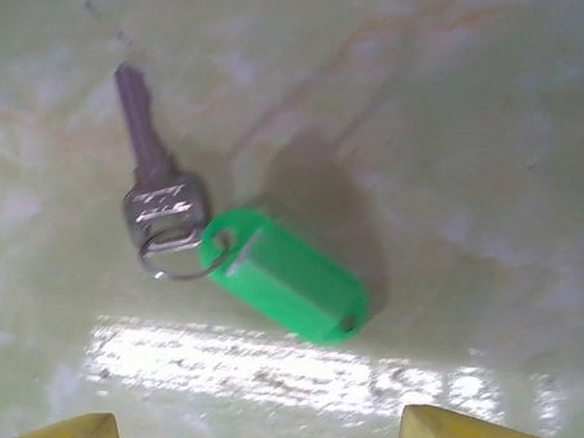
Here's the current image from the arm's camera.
The width across the green tag works out to 22 millimeters.
The true length of the green tag, not its pixel size, is 49 millimeters.
The key located at (165, 207) sits 139 millimeters from the camera.
